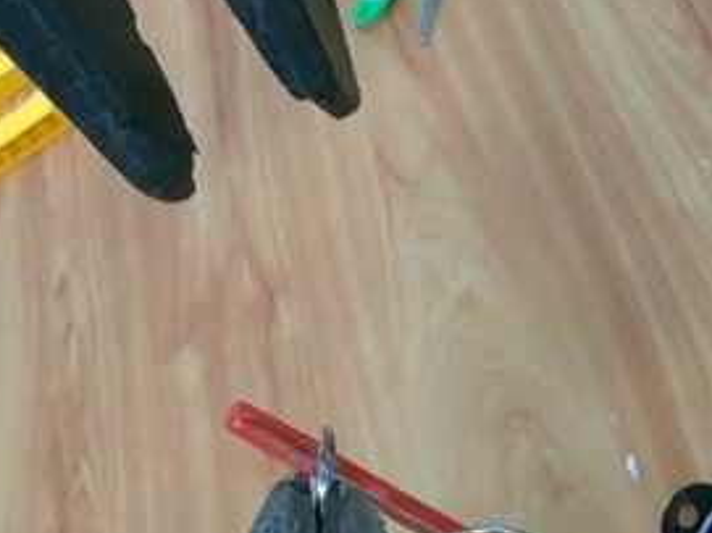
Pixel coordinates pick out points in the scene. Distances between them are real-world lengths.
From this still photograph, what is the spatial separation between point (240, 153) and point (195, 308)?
0.071 m

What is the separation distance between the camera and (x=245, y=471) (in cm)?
40.2

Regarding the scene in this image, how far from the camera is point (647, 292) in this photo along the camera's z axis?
32.7 centimetres

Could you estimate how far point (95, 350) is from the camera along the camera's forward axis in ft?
1.625

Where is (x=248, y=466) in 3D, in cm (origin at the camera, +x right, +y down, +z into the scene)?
(-3.9, 7.2, 40.3)

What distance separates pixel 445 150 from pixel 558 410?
115 mm

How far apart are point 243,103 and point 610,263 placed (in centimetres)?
21.3

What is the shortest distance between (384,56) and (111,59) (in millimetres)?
319

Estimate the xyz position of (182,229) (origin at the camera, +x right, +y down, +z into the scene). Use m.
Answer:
(-0.074, -0.015, 0.490)

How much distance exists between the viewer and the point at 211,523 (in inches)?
15.87

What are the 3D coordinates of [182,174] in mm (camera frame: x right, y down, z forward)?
(-22, -11, 145)

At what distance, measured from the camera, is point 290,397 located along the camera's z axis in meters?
0.405

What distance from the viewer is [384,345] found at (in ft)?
1.265

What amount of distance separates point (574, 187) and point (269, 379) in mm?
132

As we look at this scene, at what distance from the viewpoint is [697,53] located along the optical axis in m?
0.352

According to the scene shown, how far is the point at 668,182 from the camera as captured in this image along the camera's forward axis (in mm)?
339

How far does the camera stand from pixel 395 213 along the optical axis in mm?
409
